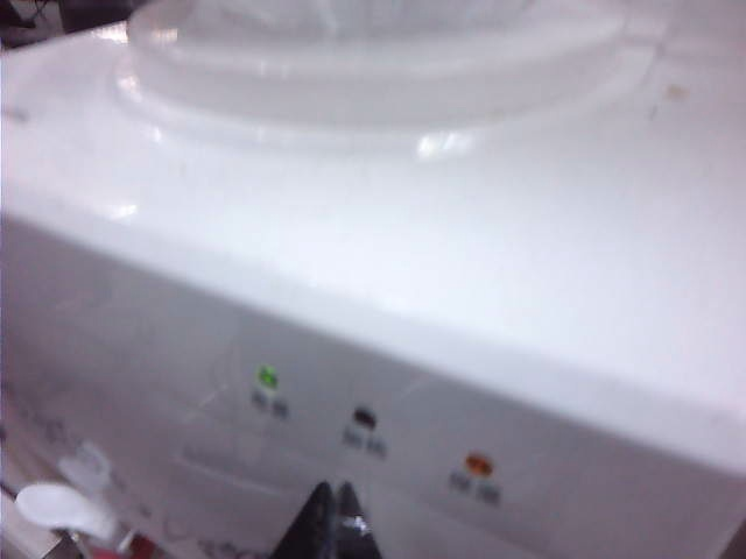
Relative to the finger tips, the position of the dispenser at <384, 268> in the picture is higher.
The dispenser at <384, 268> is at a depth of 4.2 inches.
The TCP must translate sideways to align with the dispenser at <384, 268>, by 0.4 inches to the right.
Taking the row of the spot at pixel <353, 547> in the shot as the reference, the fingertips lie above it.
